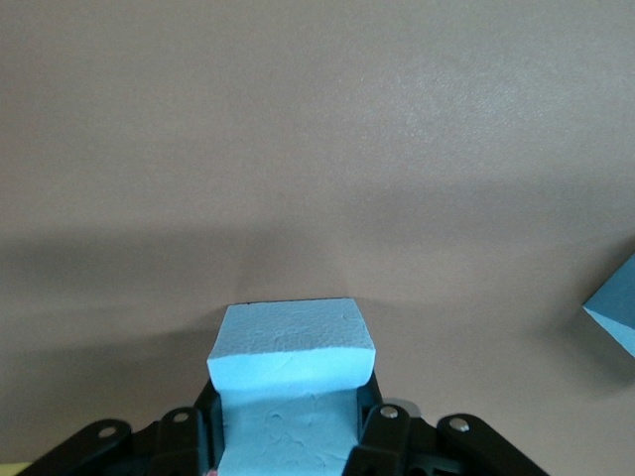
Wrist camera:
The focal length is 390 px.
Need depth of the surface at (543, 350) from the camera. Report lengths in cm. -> The camera is 20.0 centimetres from the surface at (543, 350).
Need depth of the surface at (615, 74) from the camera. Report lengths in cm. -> The camera is 18.2 centimetres from the surface at (615, 74).
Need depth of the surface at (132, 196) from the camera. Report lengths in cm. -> The camera is 17.8 centimetres from the surface at (132, 196).
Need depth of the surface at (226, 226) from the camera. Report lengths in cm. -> The camera is 18.3 centimetres from the surface at (226, 226).
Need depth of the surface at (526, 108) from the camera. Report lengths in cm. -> The camera is 18.2 centimetres from the surface at (526, 108).
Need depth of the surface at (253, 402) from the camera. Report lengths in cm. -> The camera is 12.7 centimetres from the surface at (253, 402).
